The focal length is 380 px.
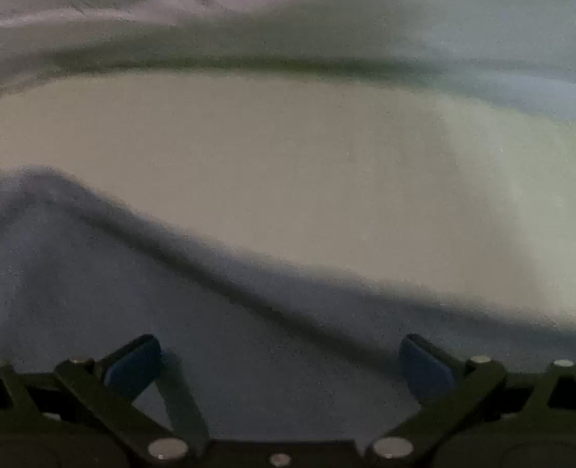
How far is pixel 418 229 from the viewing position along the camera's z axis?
220 millimetres

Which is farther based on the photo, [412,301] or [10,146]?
[10,146]

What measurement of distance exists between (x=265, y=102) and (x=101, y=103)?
15.7cm

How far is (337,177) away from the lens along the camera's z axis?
24.6 centimetres

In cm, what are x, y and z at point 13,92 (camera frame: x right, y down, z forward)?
(-33.2, -17.4, 35.5)

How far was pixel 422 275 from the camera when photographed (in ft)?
0.658

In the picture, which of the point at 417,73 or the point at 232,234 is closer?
the point at 232,234

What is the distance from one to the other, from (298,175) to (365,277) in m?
0.084

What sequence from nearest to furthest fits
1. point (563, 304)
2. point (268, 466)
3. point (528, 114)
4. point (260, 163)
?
point (268, 466)
point (563, 304)
point (260, 163)
point (528, 114)

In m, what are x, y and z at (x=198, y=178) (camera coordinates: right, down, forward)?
(-0.059, -0.037, 0.248)

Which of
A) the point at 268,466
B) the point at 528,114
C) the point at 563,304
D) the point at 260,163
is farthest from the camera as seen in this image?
the point at 528,114

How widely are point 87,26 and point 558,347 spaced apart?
17.74 inches

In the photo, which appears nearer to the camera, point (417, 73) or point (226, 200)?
point (226, 200)

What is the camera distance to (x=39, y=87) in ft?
1.154

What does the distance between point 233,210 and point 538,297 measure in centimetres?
19.1

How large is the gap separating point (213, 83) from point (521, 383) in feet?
1.057

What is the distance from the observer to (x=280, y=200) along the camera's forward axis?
235mm

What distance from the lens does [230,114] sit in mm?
290

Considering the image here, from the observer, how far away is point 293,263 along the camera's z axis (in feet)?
0.679

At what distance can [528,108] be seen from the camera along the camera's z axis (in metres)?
0.297

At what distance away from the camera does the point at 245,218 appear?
0.227 meters

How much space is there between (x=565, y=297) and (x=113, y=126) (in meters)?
0.355

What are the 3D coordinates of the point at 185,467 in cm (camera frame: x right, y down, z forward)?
(-1.6, 3.6, 5.0)
